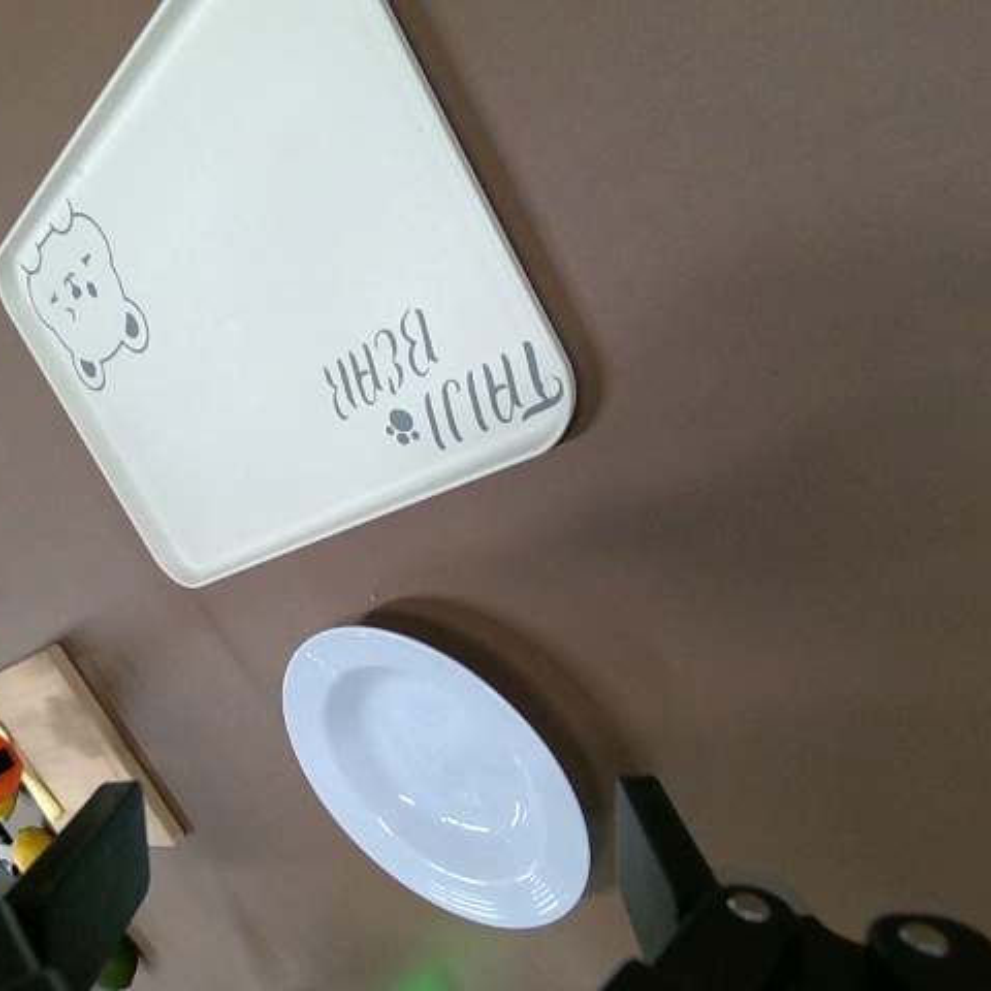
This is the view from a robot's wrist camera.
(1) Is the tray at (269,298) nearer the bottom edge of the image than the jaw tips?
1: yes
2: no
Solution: 2
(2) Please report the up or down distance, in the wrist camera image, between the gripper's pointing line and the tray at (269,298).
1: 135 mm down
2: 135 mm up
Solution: 2
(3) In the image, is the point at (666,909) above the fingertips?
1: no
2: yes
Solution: 1
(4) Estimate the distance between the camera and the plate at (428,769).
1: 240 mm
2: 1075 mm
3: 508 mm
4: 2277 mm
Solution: 3
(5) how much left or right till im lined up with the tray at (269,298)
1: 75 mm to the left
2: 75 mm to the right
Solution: 1
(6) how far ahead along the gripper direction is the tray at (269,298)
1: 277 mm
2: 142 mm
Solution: 1
